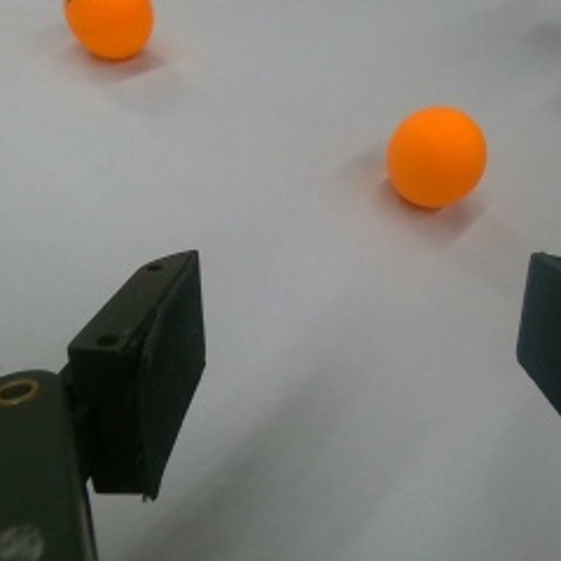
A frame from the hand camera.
The orange ball near column 435, row 148 is roughly 3.8 centimeters across.
